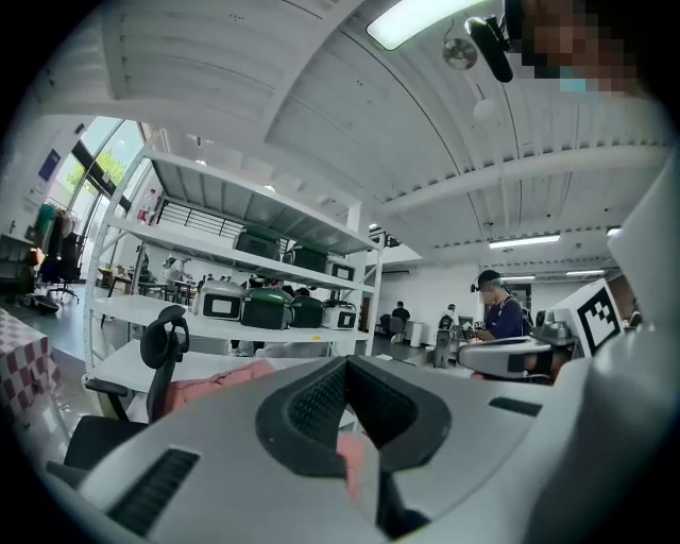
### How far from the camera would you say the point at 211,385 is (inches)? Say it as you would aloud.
nineteen inches

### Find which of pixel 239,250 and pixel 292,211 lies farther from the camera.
pixel 292,211

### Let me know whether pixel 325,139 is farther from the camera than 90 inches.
no

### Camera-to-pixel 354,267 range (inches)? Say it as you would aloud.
fifty-nine inches

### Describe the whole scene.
A fisheye view shows a bright indoor workspace with a white ceiling and long lights. A white metal shelf holding green and grey cases stands beyond the gripper, with a black office chair in front of it. People are in the background, including one in a dark cap and dark blue top on the right.

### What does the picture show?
It shows a wide-angle view over a grey and black gripper in a large white room with shelves of cases, an office chair and several people.

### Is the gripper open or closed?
The gripper looks partly open, with a gap between its black fingers.

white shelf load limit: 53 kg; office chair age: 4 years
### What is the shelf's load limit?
53 kg

